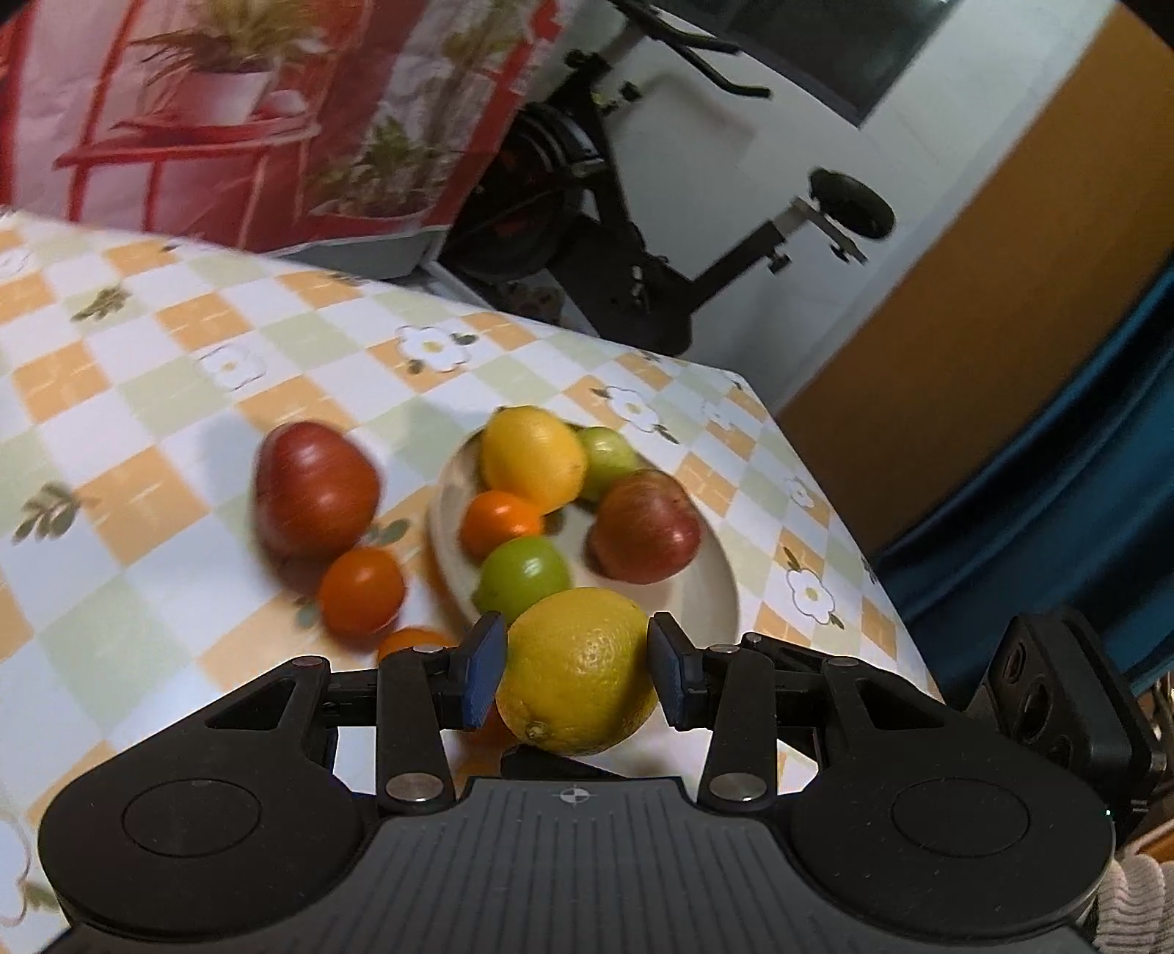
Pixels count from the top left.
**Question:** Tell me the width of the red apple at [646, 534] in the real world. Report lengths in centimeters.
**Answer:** I'd estimate 6.4 cm.

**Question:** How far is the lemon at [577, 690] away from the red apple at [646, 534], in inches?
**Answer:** About 6.4 in, straight-line.

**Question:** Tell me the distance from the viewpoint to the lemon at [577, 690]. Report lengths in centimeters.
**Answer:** That's 13.8 cm.

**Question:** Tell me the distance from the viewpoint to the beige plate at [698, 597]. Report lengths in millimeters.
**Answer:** It's 345 mm away.

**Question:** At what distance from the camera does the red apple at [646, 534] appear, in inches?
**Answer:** Maybe 11.6 in.

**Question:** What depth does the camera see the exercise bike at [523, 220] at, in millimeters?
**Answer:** Close to 1226 mm.

